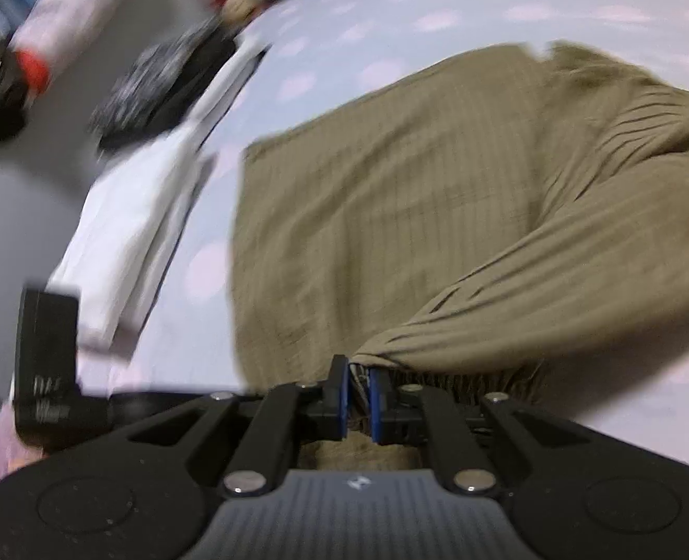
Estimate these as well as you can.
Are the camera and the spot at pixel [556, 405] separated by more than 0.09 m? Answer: yes
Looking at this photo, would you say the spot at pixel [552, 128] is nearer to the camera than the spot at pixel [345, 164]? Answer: yes
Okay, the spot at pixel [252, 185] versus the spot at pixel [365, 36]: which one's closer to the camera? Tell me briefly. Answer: Looks like the spot at pixel [252, 185].
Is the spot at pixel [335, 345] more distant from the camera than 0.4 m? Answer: no
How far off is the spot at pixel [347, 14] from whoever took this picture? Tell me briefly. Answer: 0.645 m.
